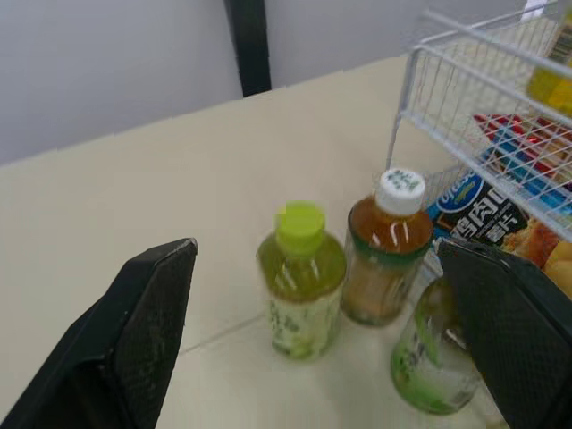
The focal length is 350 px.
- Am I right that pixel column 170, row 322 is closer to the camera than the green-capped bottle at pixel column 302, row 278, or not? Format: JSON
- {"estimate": true}
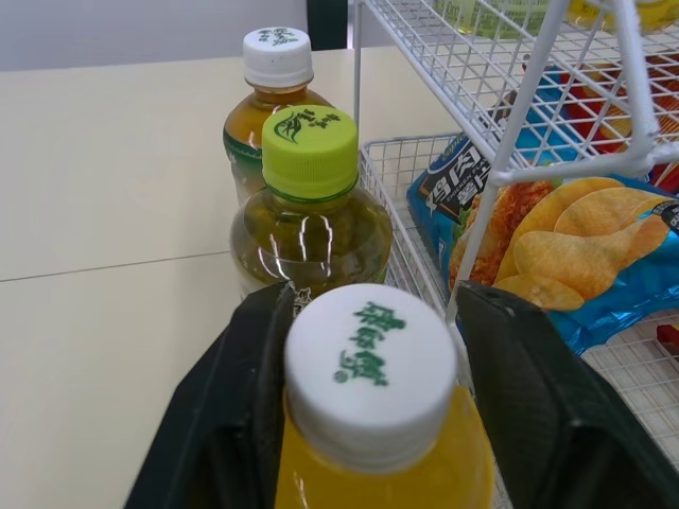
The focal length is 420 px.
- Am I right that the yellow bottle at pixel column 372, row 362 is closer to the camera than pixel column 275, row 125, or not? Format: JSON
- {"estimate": true}
